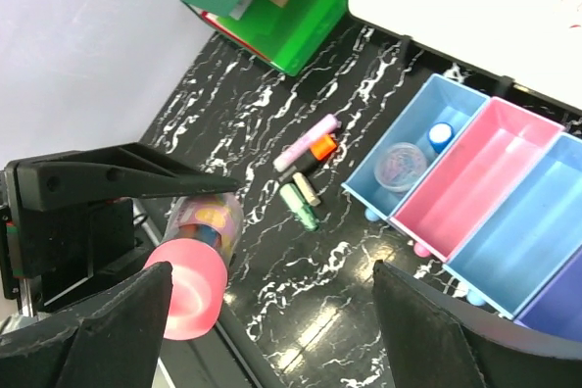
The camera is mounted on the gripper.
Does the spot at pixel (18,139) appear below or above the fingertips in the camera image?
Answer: above
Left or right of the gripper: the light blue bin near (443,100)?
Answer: right
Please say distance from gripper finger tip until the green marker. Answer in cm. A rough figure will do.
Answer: roughly 44 centimeters
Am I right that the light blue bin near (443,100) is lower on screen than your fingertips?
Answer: no
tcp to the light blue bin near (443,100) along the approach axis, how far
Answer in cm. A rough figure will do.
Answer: roughly 34 centimeters
